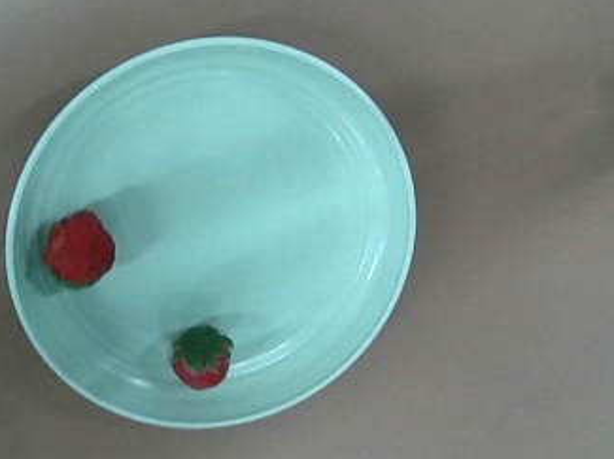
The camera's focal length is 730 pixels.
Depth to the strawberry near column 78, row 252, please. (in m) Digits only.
0.329
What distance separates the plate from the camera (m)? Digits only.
0.359
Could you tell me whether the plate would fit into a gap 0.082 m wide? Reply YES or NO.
NO
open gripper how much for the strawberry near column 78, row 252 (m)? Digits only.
0.030
